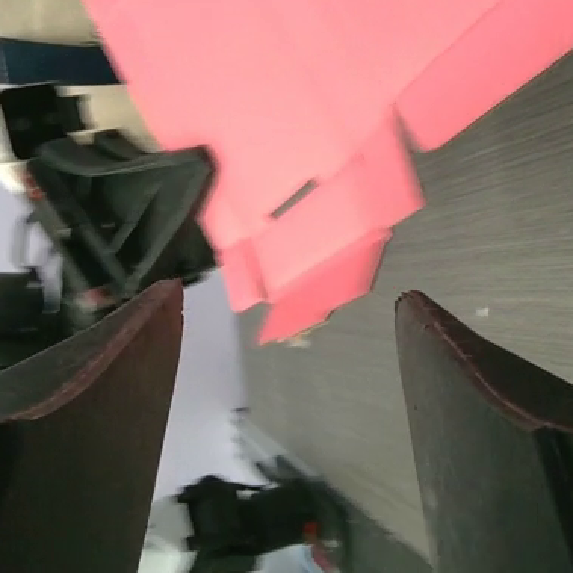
Q1. how far do the fingers have to go forward to get to the pink sheet near 301,20
Measure in meters. Number only.
A1. 0.088

Q2. Are the gripper and the pink sheet near 301,20 aligned to within 0.011 m?
A2. no

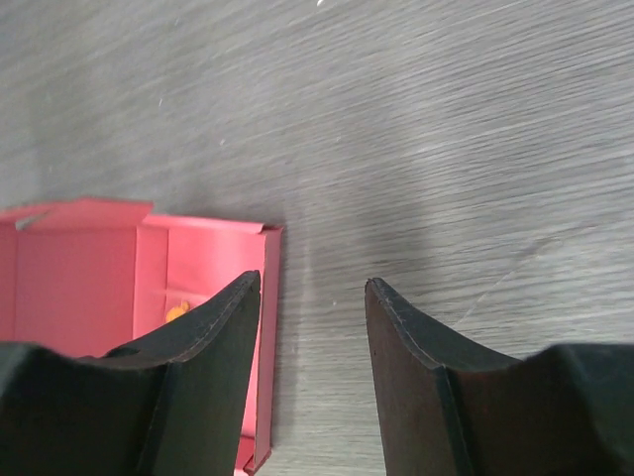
Q3. how far do the fingers have to go forward to get to the paper box near 120,262
Measure in meters. Number only.
A3. 0.040

Q4. Are the gripper and the paper box near 120,262 aligned to within 0.04 m?
A4. no

